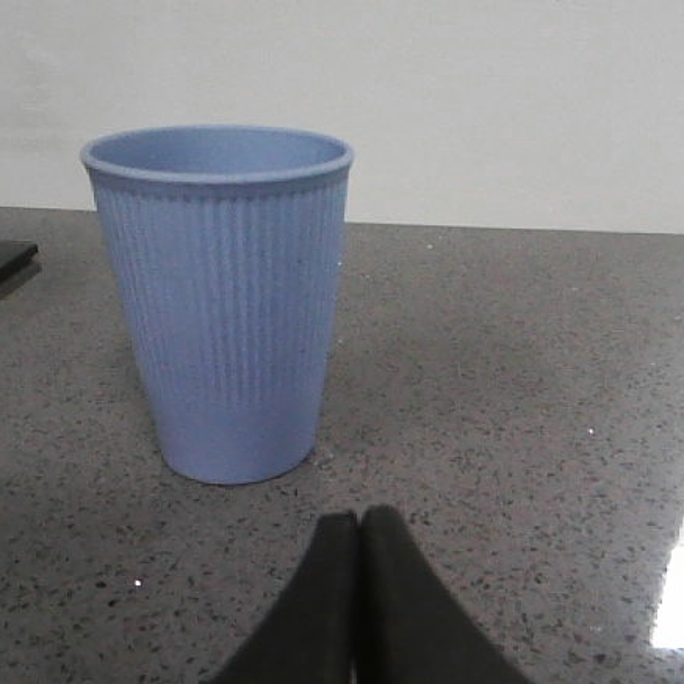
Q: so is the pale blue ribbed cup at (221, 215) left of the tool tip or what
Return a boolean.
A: true
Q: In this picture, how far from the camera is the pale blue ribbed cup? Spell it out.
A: two hundred nine millimetres
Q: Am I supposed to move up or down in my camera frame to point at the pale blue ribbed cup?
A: up
